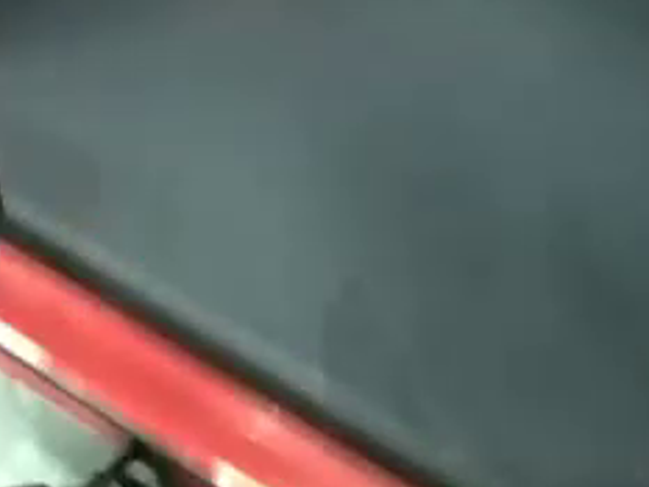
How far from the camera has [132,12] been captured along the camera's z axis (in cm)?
27.8

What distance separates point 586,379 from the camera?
22.6 centimetres

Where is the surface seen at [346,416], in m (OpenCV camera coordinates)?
(0.005, 0.042, 0.226)

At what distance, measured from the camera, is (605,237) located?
0.787 ft

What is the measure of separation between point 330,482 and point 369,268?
5.5 centimetres

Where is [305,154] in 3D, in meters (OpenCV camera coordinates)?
(-0.006, -0.025, 0.255)

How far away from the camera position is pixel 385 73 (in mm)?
263

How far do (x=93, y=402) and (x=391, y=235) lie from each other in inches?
3.55

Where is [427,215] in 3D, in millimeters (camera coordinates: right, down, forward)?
(27, -8, 245)

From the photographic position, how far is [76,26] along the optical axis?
0.277 metres

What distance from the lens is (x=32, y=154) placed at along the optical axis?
0.260 m

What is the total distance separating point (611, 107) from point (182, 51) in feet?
0.406

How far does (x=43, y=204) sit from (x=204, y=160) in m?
0.047

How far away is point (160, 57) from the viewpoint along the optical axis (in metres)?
0.271

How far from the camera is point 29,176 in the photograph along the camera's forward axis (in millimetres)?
258

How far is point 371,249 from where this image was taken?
0.243 m

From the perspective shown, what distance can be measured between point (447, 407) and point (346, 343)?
0.029m

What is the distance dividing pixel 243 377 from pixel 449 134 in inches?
3.42
